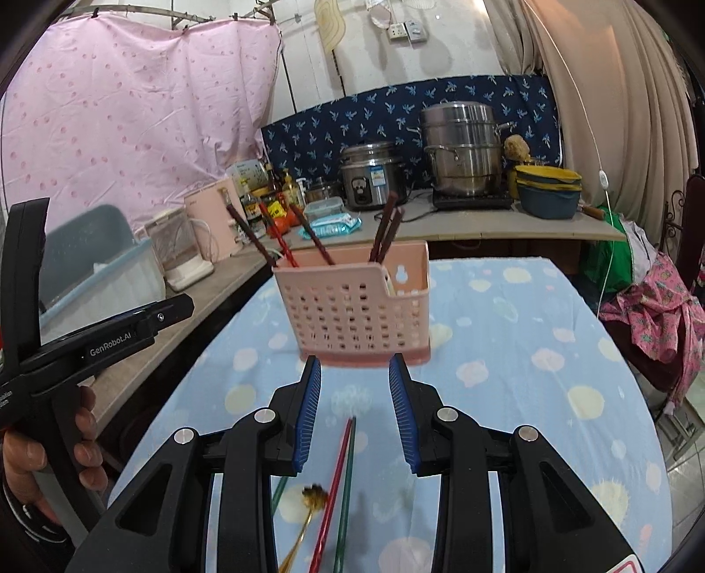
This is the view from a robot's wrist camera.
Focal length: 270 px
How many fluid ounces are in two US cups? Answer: 16 fluid ounces
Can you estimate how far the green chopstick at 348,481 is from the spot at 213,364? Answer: 30.6 cm
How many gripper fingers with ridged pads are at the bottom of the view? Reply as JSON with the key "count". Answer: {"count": 2}
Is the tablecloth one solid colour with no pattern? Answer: No, it has a pattern.
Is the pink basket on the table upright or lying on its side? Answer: The pink basket is upright.
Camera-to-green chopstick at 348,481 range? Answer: 22.2 cm
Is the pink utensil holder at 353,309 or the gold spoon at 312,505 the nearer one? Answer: the gold spoon
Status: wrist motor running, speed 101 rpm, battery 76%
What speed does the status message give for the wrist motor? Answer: The wrist motor speed is 101 rpm.
